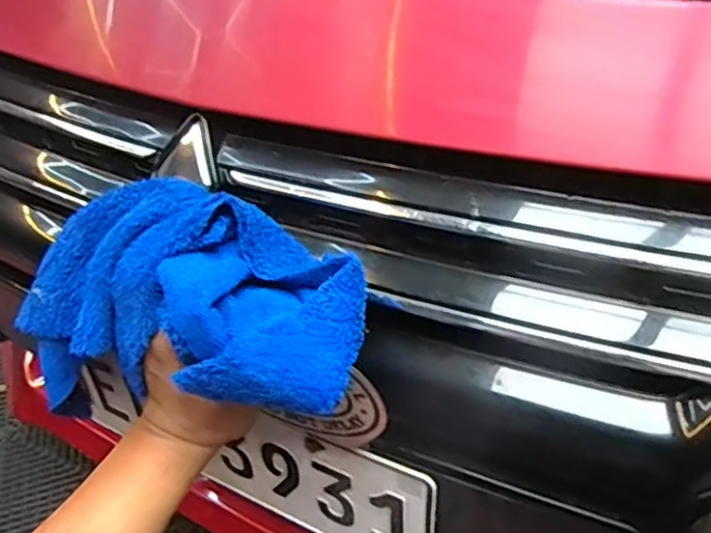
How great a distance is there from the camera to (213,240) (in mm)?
365

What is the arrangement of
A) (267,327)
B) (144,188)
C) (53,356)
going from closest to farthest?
(267,327), (144,188), (53,356)

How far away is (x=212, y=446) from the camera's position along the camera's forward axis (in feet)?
1.398

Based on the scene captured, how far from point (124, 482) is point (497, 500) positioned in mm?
230

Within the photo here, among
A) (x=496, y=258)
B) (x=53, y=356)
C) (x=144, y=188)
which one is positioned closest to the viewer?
(x=496, y=258)

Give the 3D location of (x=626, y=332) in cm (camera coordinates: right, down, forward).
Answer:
(14.8, 3.6, 36.7)

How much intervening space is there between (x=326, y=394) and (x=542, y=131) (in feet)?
0.615

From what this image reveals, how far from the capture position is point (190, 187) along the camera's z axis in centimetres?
41.8

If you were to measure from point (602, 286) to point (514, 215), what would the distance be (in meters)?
0.060

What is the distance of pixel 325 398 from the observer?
1.123ft

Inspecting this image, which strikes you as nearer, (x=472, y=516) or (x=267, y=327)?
(x=267, y=327)

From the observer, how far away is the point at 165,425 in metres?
0.417

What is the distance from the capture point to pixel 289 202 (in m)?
0.426

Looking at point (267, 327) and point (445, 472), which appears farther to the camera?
point (445, 472)

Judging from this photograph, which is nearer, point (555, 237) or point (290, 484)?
point (555, 237)

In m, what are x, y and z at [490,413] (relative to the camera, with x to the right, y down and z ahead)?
(0.079, 0.086, 0.395)

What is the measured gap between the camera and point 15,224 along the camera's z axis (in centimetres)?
67.1

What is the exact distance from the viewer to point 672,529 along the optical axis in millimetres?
377

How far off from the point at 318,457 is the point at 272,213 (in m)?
0.176

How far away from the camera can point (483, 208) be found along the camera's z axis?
36.8 cm

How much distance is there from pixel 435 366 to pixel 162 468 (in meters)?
0.178

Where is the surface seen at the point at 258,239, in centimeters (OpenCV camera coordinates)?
(-5.5, -1.5, 38.0)

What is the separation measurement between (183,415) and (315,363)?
0.366 ft
